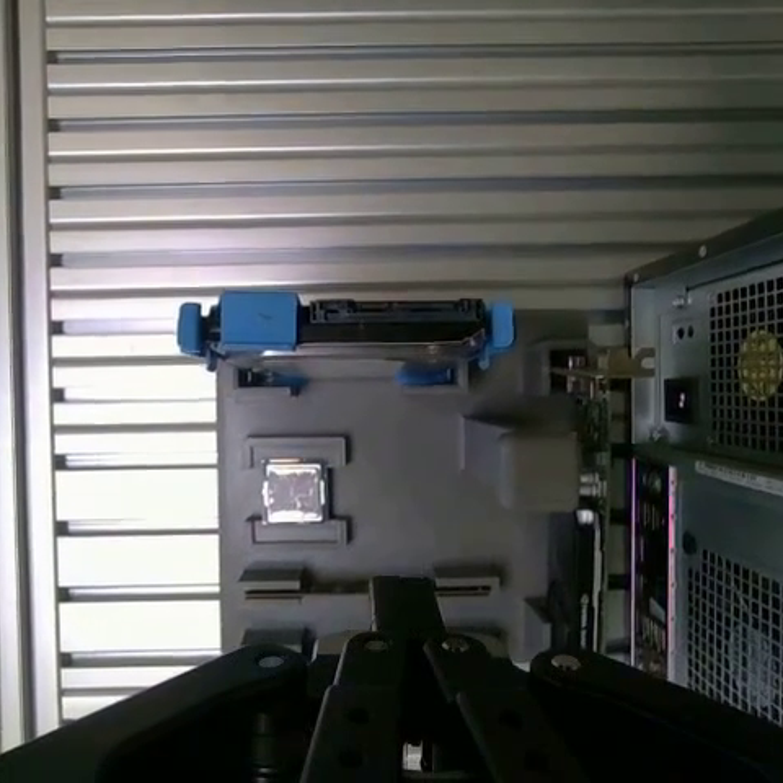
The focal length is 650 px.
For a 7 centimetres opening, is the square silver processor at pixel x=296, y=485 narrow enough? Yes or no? Yes.
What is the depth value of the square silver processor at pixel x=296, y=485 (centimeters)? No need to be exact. 36 centimetres.
